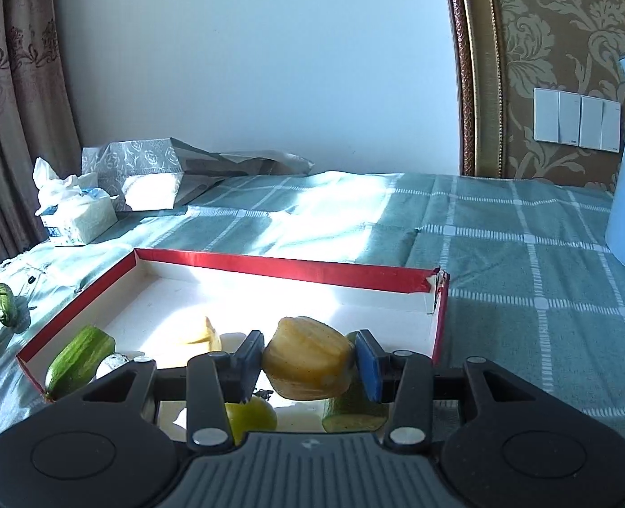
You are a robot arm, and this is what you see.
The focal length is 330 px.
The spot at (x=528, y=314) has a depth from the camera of 221mm.
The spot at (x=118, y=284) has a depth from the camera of 316mm.
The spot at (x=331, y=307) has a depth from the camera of 257mm.
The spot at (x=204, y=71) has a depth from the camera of 704mm.
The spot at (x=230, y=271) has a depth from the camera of 297mm.
